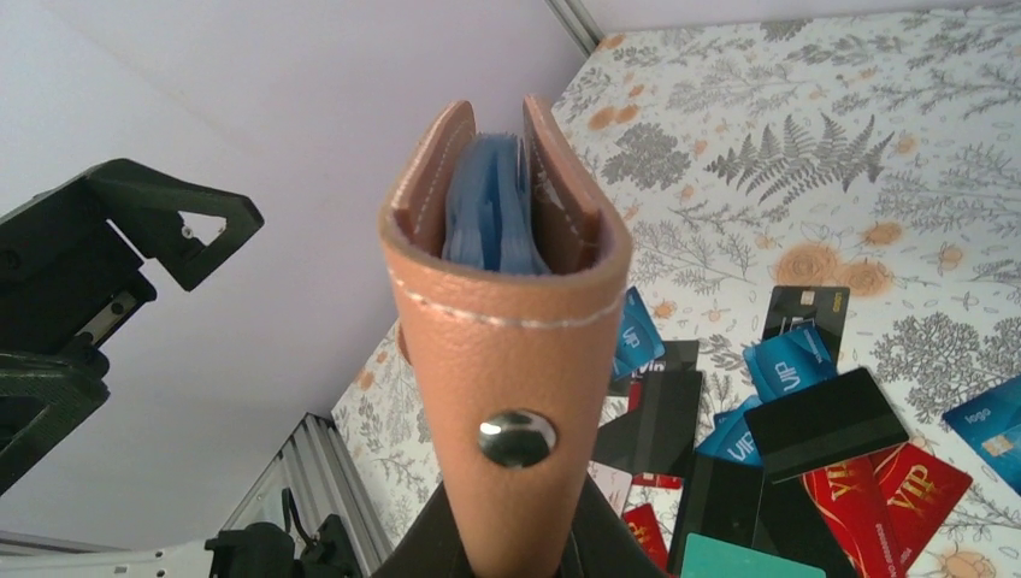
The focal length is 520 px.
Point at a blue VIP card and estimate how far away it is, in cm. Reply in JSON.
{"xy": [789, 360], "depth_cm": 37.7}
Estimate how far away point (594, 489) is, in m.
0.074
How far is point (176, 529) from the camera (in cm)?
75.2
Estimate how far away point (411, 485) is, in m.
0.574
